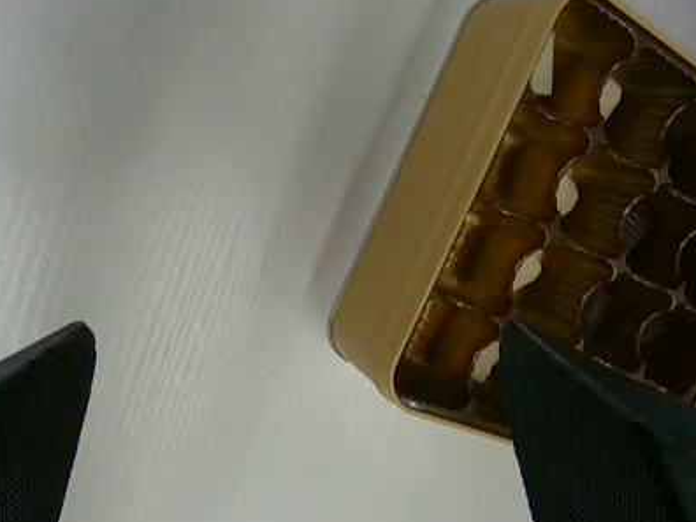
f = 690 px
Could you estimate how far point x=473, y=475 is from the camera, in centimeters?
Approx. 38.4cm.

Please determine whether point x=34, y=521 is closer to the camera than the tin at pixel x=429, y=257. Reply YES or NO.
YES.

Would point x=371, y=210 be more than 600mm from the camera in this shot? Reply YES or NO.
NO.

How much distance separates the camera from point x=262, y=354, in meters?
Approx. 0.309m.

